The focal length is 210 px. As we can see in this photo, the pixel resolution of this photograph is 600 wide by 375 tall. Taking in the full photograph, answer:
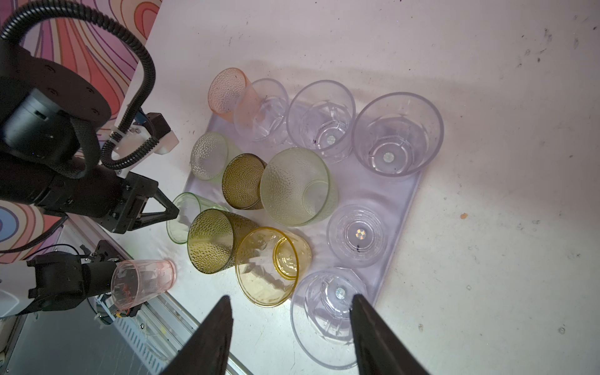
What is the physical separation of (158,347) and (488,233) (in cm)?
55.2

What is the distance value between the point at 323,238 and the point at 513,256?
0.691 feet

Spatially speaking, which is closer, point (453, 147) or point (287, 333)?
point (453, 147)

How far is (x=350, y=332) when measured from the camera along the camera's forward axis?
26.4cm

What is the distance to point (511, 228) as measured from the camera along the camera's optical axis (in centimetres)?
23.4

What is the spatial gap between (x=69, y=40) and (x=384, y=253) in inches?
31.77

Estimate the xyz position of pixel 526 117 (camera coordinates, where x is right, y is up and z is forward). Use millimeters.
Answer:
(278, 76, 244)

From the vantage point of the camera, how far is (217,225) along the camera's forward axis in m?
0.268

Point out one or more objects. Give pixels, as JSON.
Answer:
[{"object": "pink glass", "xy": [143, 282]}]

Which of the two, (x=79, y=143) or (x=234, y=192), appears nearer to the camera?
(x=79, y=143)

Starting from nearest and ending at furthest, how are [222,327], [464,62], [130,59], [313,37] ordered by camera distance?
[222,327] → [464,62] → [313,37] → [130,59]

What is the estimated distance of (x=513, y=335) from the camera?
0.721 ft

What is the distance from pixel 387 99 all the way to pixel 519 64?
18.7cm

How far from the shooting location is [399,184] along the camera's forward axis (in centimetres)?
28.0

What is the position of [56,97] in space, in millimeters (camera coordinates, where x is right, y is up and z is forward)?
(-176, 64, 159)

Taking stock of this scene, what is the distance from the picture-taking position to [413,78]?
0.298 m

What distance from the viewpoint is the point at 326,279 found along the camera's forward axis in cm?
29.5

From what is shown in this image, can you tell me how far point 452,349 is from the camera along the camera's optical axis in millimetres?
237
